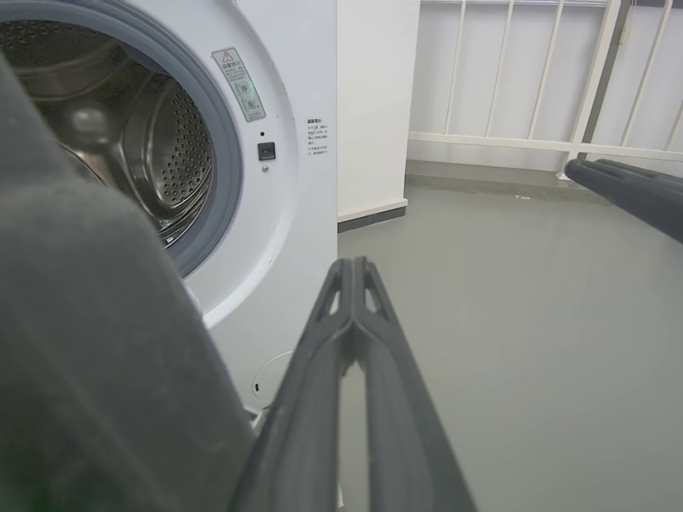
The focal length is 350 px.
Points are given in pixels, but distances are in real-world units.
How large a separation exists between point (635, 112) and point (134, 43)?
1.714 meters

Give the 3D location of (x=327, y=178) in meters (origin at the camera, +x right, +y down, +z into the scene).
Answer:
(-0.021, -0.111, 0.496)

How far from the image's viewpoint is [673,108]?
1.236 metres

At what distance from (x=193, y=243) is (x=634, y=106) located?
1682mm

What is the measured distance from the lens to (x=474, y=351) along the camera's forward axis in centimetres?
78.1

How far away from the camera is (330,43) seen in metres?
0.407

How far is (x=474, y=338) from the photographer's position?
815 millimetres

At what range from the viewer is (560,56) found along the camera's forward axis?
4.243ft

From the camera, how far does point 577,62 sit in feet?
4.201

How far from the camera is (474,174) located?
1731 mm

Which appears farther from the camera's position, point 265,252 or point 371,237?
point 371,237

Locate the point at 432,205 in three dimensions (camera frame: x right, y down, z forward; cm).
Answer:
(38.8, -21.8, 147.5)

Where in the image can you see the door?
(35, 321)

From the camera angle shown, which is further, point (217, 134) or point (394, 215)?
point (394, 215)

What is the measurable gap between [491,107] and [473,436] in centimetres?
139.6

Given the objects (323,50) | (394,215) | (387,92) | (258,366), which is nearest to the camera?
(323,50)

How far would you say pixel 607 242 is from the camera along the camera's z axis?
118.7 centimetres

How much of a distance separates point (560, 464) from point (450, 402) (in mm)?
200
